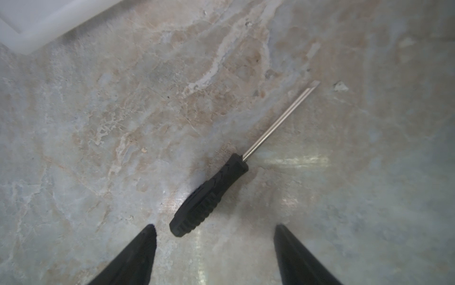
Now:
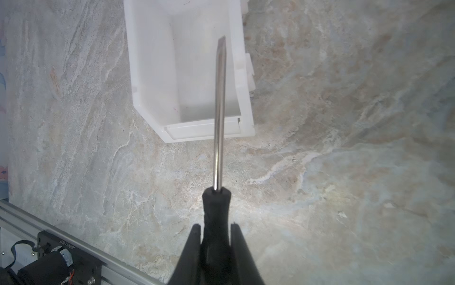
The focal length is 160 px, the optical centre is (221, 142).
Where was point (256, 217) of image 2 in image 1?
[212, 147]
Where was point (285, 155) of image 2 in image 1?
[234, 21]
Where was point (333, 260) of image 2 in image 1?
[342, 168]
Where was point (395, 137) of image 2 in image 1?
out of view
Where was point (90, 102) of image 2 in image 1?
out of view
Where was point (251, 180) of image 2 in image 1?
[190, 86]
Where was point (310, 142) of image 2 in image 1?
out of view
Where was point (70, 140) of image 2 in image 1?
out of view
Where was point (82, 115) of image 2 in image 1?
out of view
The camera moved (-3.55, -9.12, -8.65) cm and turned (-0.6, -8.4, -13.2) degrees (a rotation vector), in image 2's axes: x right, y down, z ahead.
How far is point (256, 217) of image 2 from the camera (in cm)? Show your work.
In image 1: (212, 147)
Lens distortion: small, but non-square pixels can throw off triangulation
Depth by eye ~ 21.3 cm
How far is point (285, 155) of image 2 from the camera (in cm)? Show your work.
In image 1: (234, 21)
Lens distortion: small, but non-square pixels can throw off triangulation
Depth by eye ~ 19.7 cm
